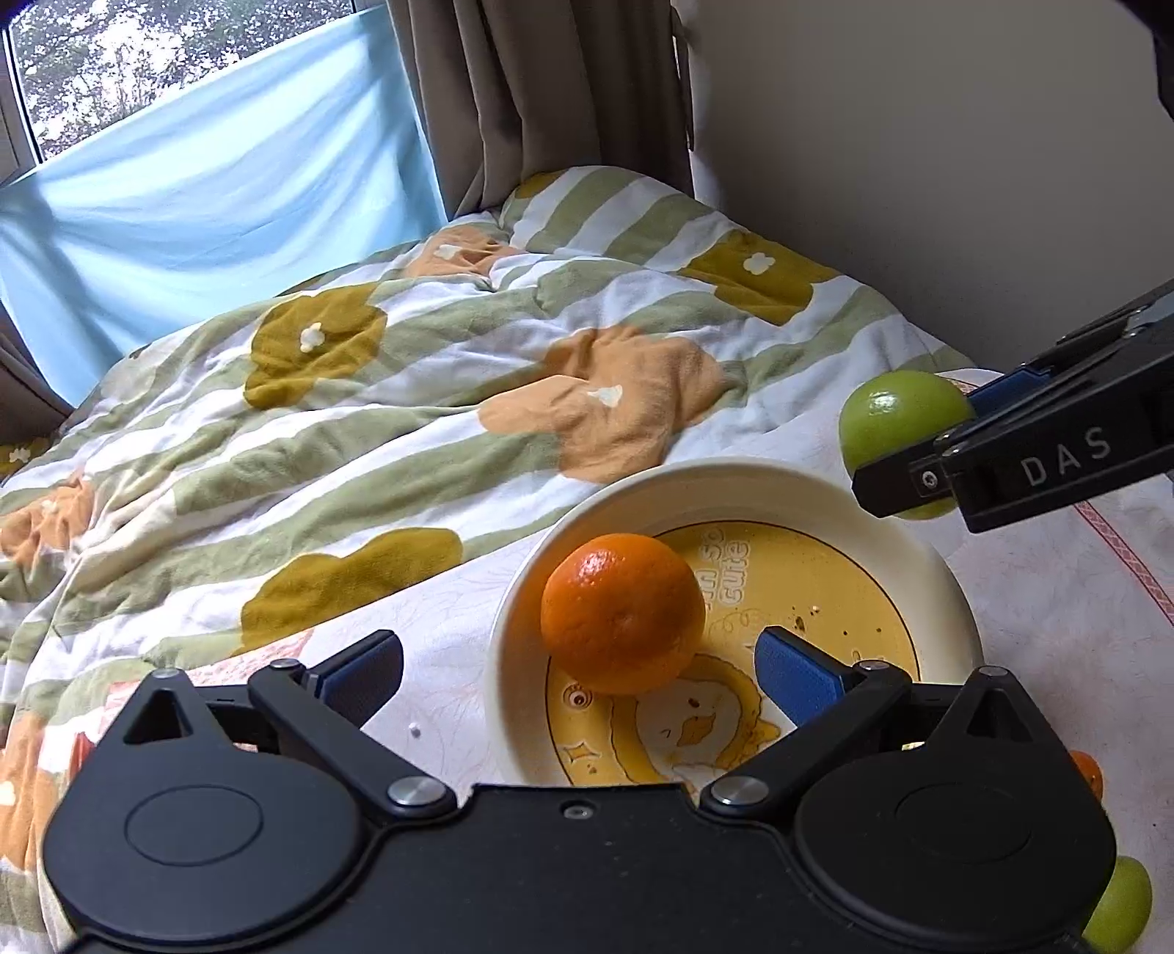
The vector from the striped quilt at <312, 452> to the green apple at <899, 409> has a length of 64 cm.
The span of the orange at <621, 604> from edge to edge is 6 cm.
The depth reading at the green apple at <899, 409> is 15 cm.
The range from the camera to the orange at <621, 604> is 19 cm.
